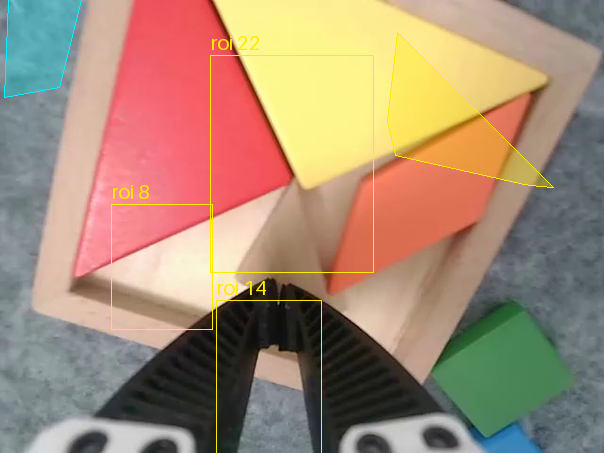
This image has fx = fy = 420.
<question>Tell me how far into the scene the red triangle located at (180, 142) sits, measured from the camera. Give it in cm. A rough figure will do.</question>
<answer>11cm</answer>
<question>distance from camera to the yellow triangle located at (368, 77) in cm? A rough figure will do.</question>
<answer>11cm</answer>
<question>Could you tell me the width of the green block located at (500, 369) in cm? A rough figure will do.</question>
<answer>4cm</answer>
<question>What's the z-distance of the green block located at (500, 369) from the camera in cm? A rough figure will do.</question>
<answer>14cm</answer>
